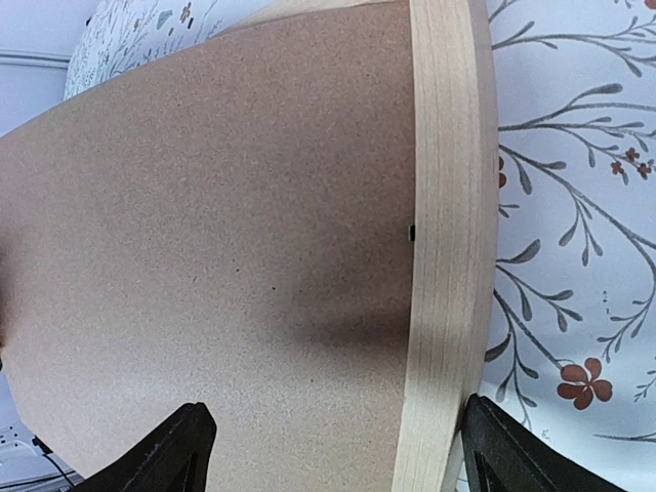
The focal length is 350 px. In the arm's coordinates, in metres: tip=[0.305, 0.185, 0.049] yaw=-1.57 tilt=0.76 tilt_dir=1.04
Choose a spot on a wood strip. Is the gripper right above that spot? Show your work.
Wood strip: pixel (454, 71)
Going straight down, the gripper lands at: (378, 391)
Offset right in the image ≈ 0.027 m
Offset up in the image ≈ 0.101 m
Image right, in the arm's axes = (cos(yaw), sin(yaw)) = (cos(-1.57), sin(-1.57)) = (0.001, -1.000)
Image up, in the arm's axes = (-sin(yaw), cos(yaw)) = (1.000, 0.001)
Move = offset right × image right + offset up × image up = 0.027 × (0.001, -1.000) + 0.101 × (1.000, 0.001) = (0.101, -0.027) m
New position = tip + move = (0.305, 0.185) + (0.101, -0.027) = (0.406, 0.158) m
Distance to move = √(0.101² + (-0.027)²) = 0.105 m
Lined up (within 0.02 m)? 0.105 ≥ 0.02, so no
